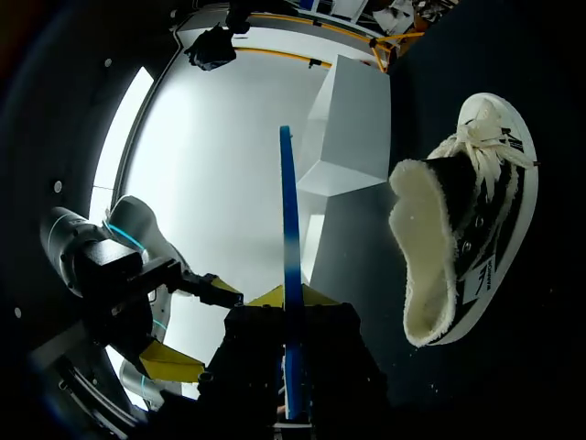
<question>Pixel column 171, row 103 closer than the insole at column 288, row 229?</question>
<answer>No.</answer>
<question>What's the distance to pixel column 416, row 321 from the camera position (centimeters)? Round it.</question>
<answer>15 centimeters.</answer>
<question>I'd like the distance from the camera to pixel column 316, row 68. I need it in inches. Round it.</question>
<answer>60 inches.</answer>
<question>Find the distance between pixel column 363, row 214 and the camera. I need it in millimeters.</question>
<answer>421 millimeters.</answer>
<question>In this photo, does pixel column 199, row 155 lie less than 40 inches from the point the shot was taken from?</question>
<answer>No.</answer>
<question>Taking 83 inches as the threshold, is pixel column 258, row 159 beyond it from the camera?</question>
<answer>No.</answer>
